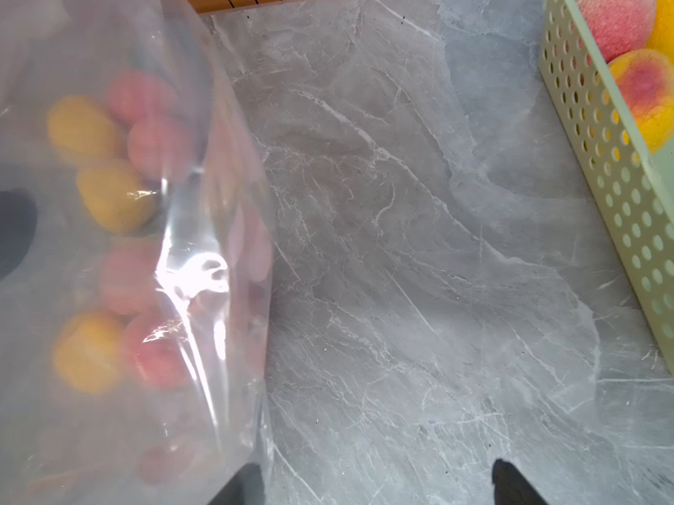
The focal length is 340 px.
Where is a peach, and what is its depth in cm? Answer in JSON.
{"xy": [644, 71], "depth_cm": 22.2}
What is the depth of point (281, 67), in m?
0.387
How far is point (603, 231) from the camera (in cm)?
26.1
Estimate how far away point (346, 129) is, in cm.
34.3
